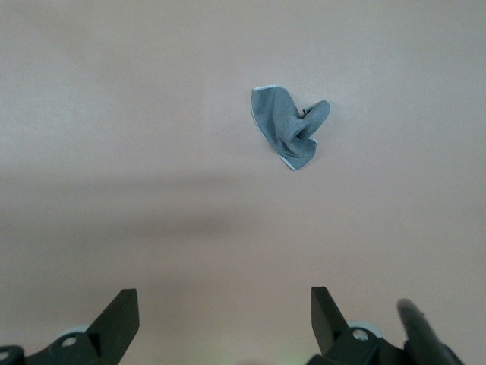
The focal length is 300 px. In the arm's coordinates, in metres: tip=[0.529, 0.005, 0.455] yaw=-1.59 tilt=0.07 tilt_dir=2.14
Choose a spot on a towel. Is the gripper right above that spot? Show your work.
Towel: at (288, 126)
Where the gripper would land: (249, 178)
Gap right in the picture: about 0.072 m
Gap up in the picture: about 0.103 m
Picture right, in the arm's axes = (cos(yaw), sin(yaw)) = (cos(-1.59), sin(-1.59)) = (-0.019, -1.000)
Picture up, in the arm's axes = (-sin(yaw), cos(yaw)) = (1.000, -0.019)
Move = gap right * picture right + gap up * picture up = 0.072 * (-0.019, -1.000) + 0.103 * (1.000, -0.019) = (0.102, -0.074) m
Goal = tip + move = (0.529, 0.005) + (0.102, -0.074) = (0.631, -0.069) m
Distance to move = sqrt(0.102^2 + (-0.074)^2) = 0.126 m
Lined up (within 0.02 m)? 0.126 >= 0.02, so no
